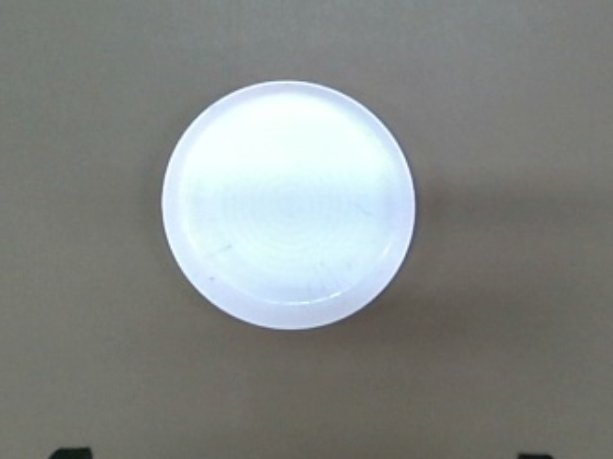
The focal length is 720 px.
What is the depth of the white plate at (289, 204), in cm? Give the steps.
Real size ≈ 18.6 cm
Opposite edges: (162, 206), (415, 206)
Size in the image = 415 − 162 = 253 px
Distance = focal length × real size / size in the image = 720 × 18.6 / 253 = 52.9 cm
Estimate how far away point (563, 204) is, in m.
0.536
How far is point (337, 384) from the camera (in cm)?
56.5
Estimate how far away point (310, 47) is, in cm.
51.8
